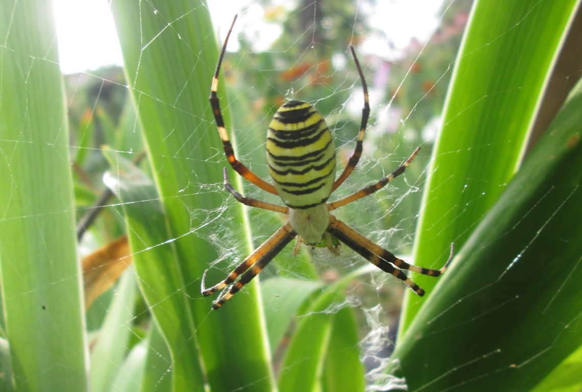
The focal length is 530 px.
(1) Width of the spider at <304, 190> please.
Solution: 2.8 cm
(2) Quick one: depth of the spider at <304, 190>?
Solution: 5.8 cm
